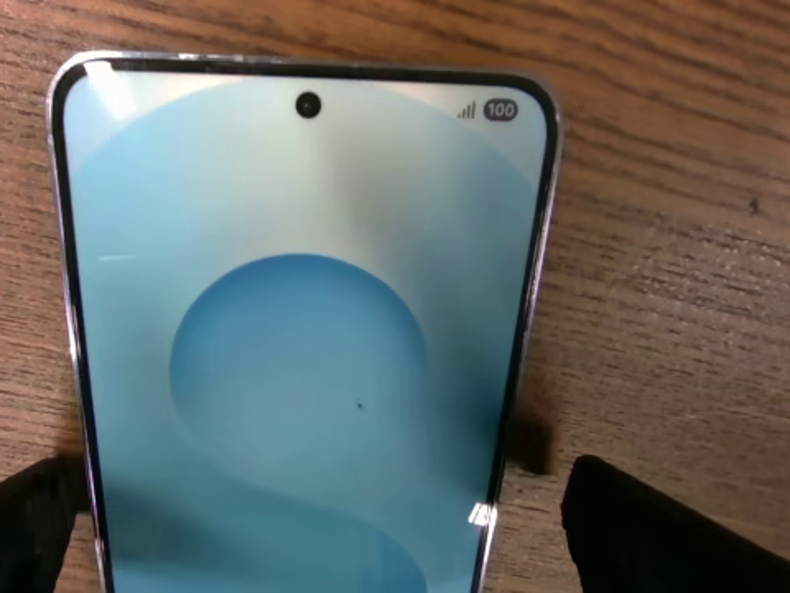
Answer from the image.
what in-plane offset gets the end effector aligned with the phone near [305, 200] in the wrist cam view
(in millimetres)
Just 2 mm left and 50 mm up.

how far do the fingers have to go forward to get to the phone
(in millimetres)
Estimated 9 mm.

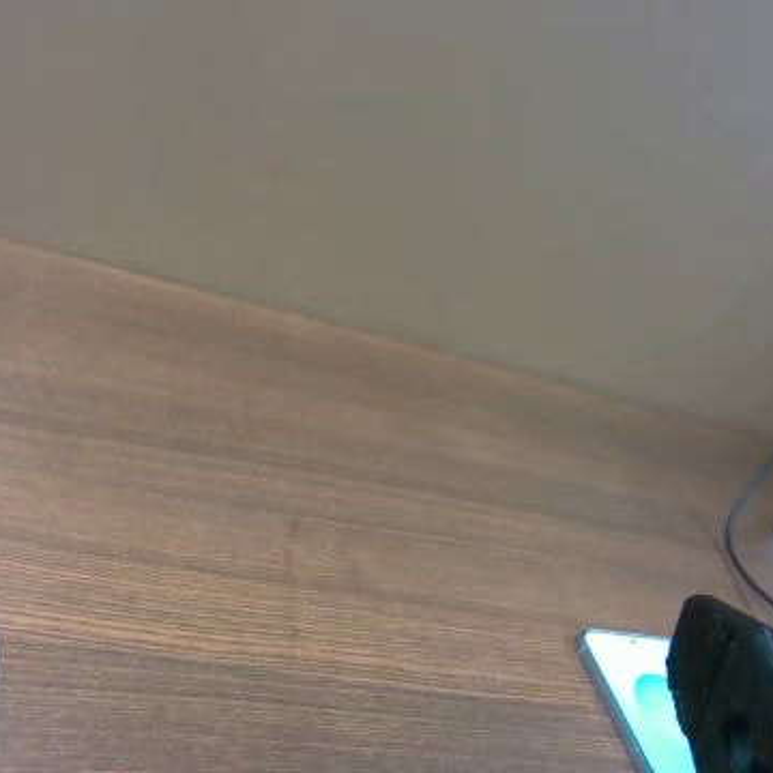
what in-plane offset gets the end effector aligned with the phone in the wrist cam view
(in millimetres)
Just 155 mm right and 220 mm down.

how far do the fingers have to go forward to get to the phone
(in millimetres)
Estimated 200 mm.

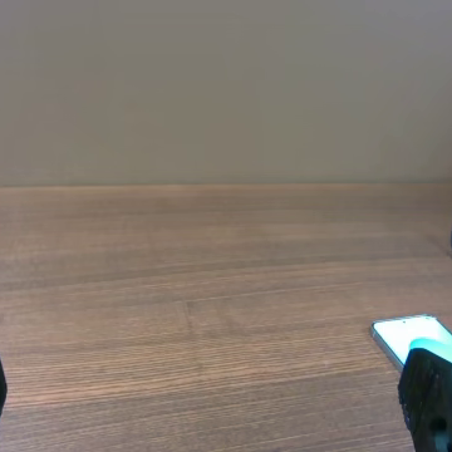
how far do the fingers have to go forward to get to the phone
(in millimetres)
Estimated 212 mm.

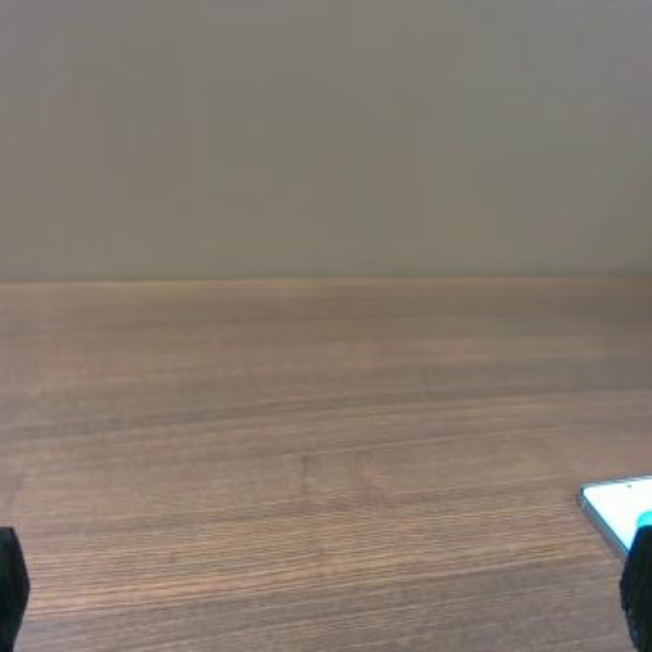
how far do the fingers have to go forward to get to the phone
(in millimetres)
Estimated 214 mm.

